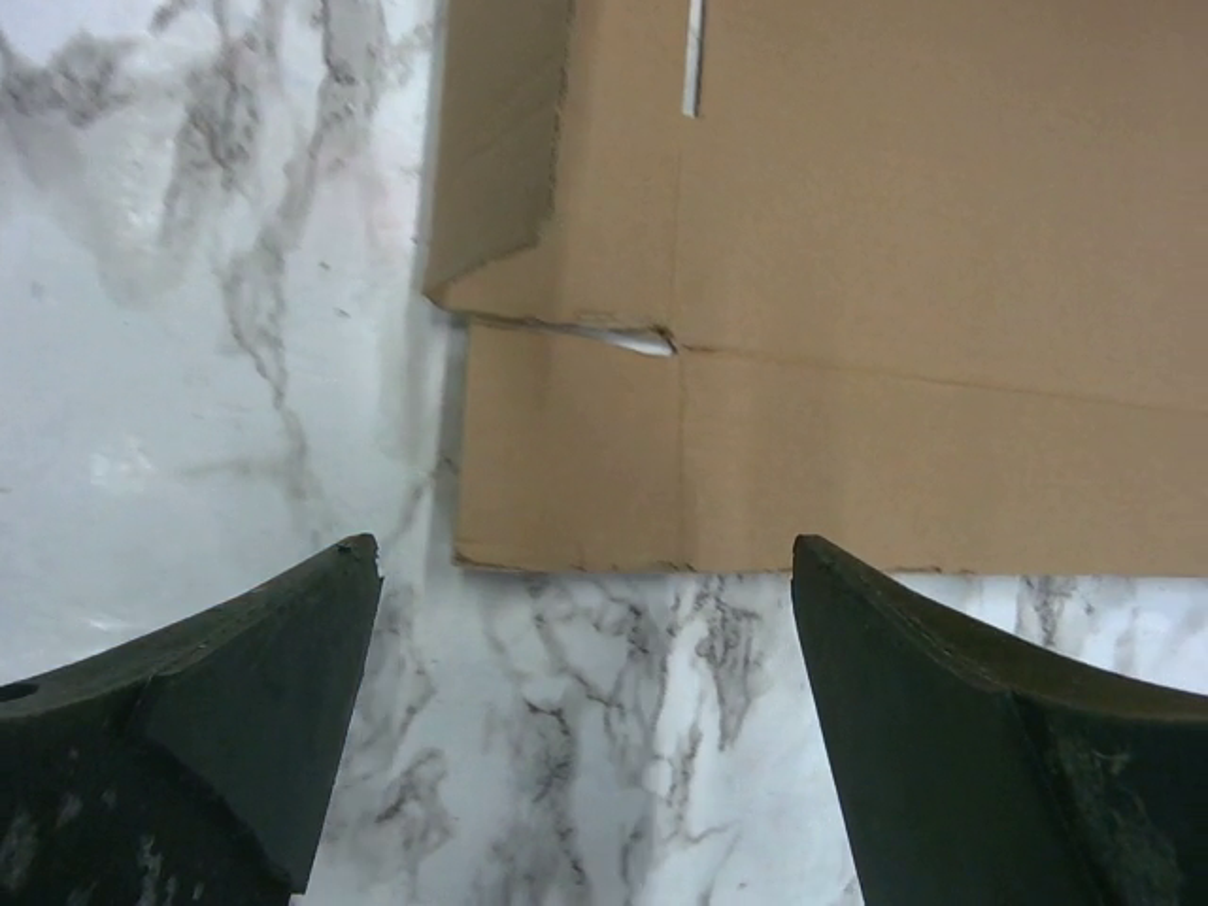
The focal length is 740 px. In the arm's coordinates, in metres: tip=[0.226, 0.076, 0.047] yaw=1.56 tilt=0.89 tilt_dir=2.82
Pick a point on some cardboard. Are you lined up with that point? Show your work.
Cardboard: pixel (916, 246)
Going straight down, the gripper lands at: (531, 531)
Offset right in the image ≈ 0.120 m
Offset up in the image ≈ 0.079 m
Image right, in the arm's axes = (cos(yaw), sin(yaw)) = (cos(1.56), sin(1.56)) = (0.011, 1.000)
Image up, in the arm's axes = (-sin(yaw), cos(yaw)) = (-1.000, 0.011)
Move = offset right × image right + offset up × image up = 0.120 × (0.011, 1.000) + 0.079 × (-1.000, 0.011) = (-0.078, 0.121) m
New position = tip + move = (0.226, 0.076) + (-0.078, 0.121) = (0.148, 0.197) m
Length of the move = √((-0.078)² + 0.121²) = 0.144 m
Lined up (within 0.02 m)? 0.144 ≥ 0.02, so no
